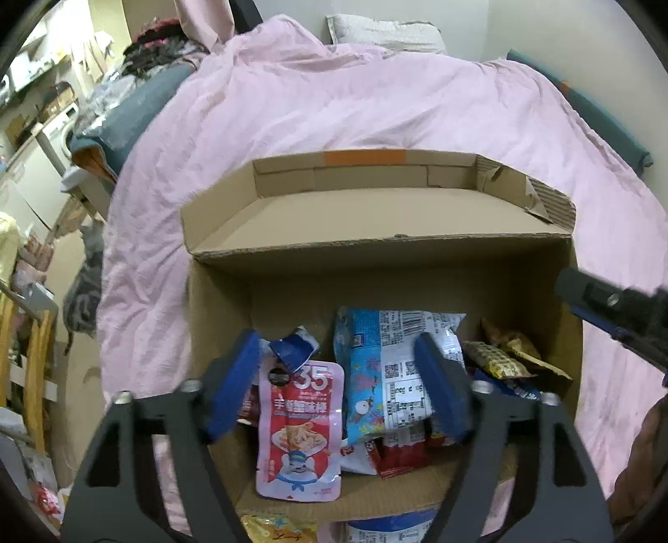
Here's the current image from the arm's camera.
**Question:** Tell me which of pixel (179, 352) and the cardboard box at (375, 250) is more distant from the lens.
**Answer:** Pixel (179, 352)

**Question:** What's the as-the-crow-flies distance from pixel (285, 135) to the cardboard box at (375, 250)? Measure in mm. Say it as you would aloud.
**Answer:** Three hundred seventy-two millimetres

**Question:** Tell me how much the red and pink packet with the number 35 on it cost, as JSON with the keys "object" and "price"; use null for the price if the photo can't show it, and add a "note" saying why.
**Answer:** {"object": "red and pink packet with the number 35", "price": null, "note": "The photo can't tell what was paid for the packet."}

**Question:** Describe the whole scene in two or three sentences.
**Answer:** An open cardboard box holding several colourful packets sits on a bed with a rumpled pale pink cover. Black gripper jaws with blue pads reach in from the bottom of the view, and another dark gripper part shows at the right. On the left is a cluttered part of the room with piled clothes, a dark bag on the floor and a wooden chair.

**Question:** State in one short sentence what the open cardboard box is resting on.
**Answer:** The cardboard box is on a bed covered with a pale pink sheet.

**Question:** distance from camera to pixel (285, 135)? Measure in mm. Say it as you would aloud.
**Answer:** Four hundred twenty millimetres

